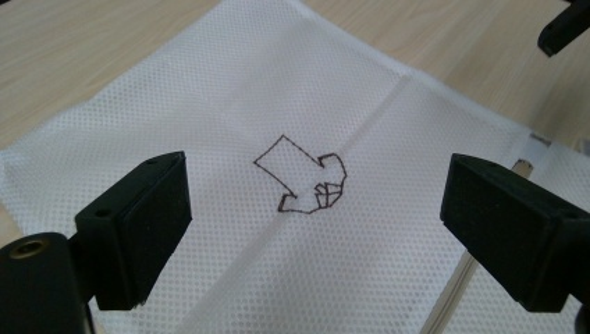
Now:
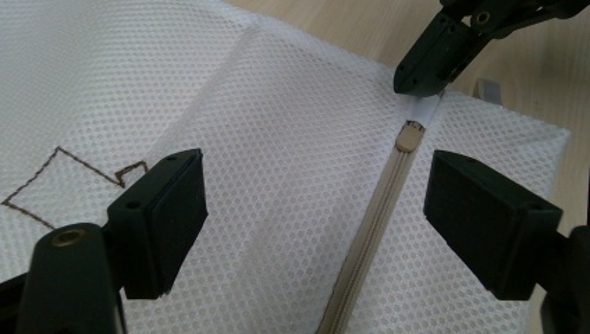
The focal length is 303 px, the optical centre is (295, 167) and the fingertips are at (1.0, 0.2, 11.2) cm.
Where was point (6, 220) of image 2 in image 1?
[256, 173]
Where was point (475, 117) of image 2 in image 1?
[575, 166]
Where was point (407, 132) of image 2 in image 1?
[519, 167]
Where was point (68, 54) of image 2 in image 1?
[283, 76]
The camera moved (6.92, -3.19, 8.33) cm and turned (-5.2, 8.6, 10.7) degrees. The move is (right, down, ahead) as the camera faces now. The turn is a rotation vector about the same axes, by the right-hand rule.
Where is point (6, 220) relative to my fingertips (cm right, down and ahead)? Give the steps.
Match in image 1: (256, 173)
Lens distortion: small
With the camera's turn undone = (256, 173) rotated by (5.2, -8.6, -10.7) degrees = (208, 157)
Disparity in x = 208 − 6 = 202 px
Pixels from centre = 208 − 295 = -87 px
Depth = (focal length × move right − pixels from centre × move ahead) / disparity = (303 × 6.92 − (-87) × 8.33) / 202 = (2096.76 − (-724.71)) / 202 = 2821.47 / 202 = 14.0 cm
Right of the camera ≈ -13.5 cm
Down from the camera ≈ 2.5 cm
Offset = (right, down, depth) − fingertips = (-13.5, 2.5, 14.0) − (1.0, 0.2, 11.2) = (-14.5, 2.3, 2.8) cm
Is that point where the fingertips would close? no
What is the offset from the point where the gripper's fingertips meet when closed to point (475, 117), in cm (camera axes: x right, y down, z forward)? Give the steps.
Match in image 1: (575, 166)
Lens distortion: small, but the parallax is too slight for a reliable depth
Estimated depth ≈ 17.6 cm
Right of the camera = (x − centre x) × depth / focal length = (475 − 295) × 17.6 / 303 = 10.5 cm
Down from the camera = (y − centre y) × depth / focal length = (117 − 167) × 17.6 / 303 = -2.9 cm
Offset = (right, down, depth) − fingertips = (10.5, -2.9, 17.6) − (1.0, 0.2, 11.2) = (9.5, -3.1, 6.4) cm
Is that point where the fingertips would close? no
